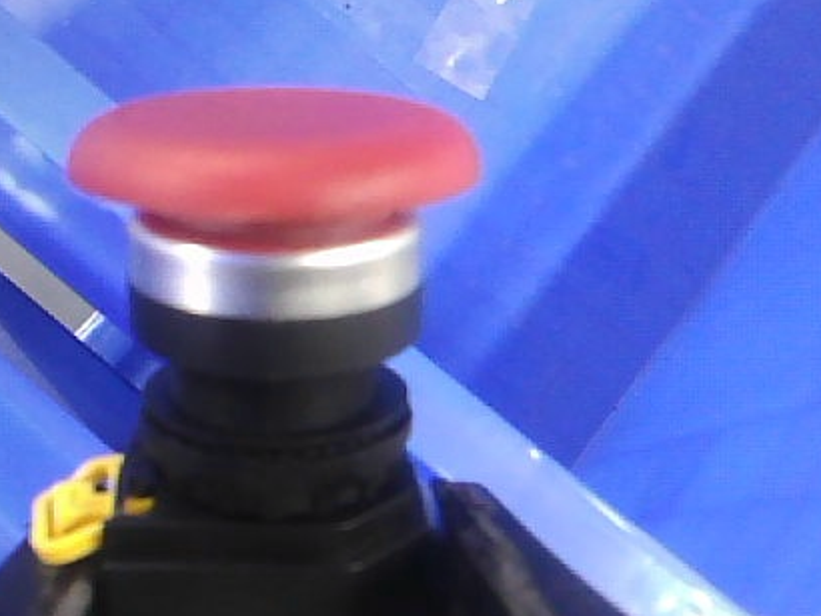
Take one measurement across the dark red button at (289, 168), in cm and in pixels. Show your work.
Physical span ≈ 4.0 cm
Edge pixels: (69, 168), (479, 168)
Span in the image = 479 - 69 = 410 px
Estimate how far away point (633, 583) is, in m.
0.16
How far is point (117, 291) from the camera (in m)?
0.19
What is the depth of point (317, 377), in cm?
9.4
